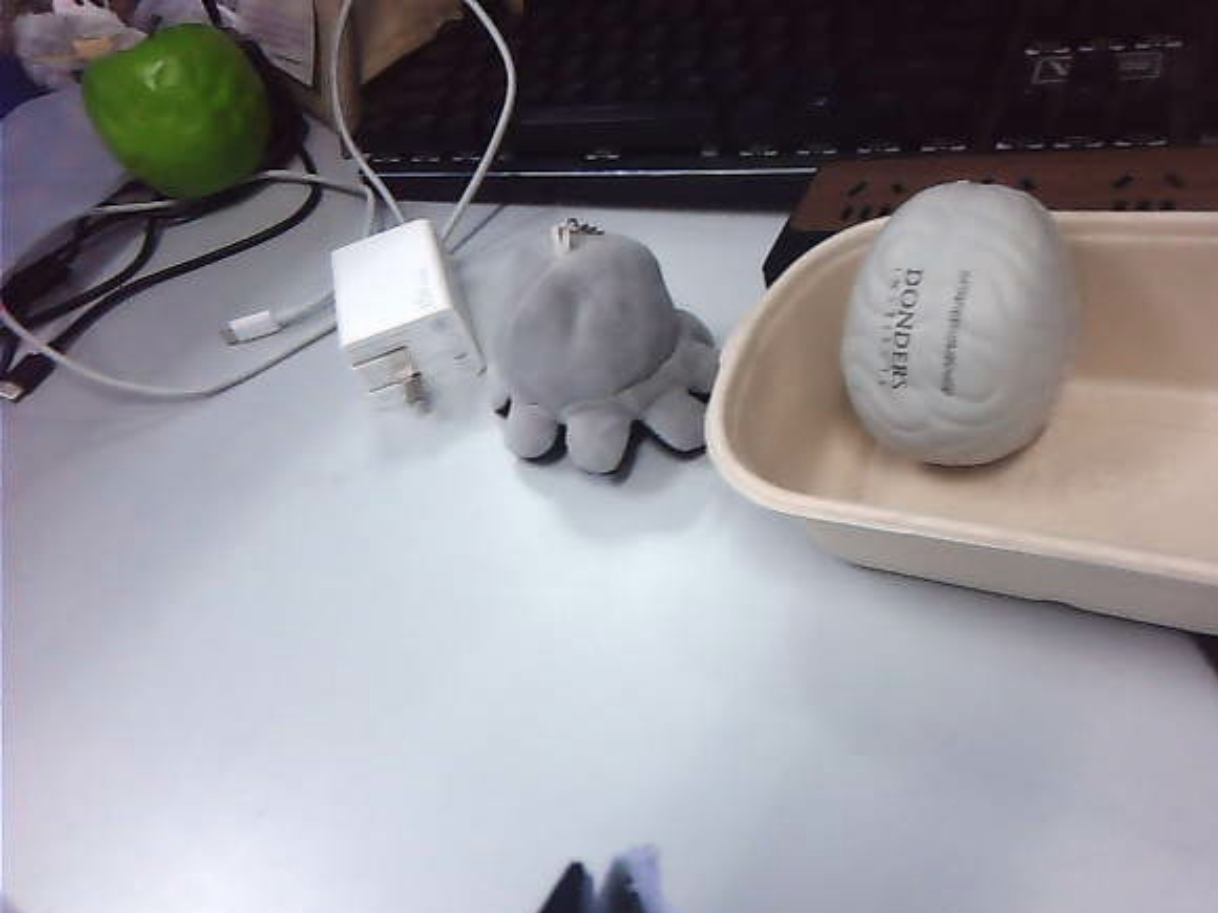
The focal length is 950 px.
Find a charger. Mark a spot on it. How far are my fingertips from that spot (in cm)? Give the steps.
Where the fingertips would meet: pixel (594, 872), depth ≈ 9.6 cm
Charger: pixel (404, 324), depth ≈ 33.9 cm
Ahead = object depth − fingertip depth = 33.9 − 9.6 = 24.3 cm
Right of the fingertips ≈ -9.0 cm
Down from the fingertips ≈ -10.0 cm
Total distance = √(ahead² + right² + down²) = √(24.3² + (-9.0)² + (-10.0)²) = 27.8 cm
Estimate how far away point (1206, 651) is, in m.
0.23
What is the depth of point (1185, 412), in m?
0.27
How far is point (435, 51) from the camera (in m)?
0.48
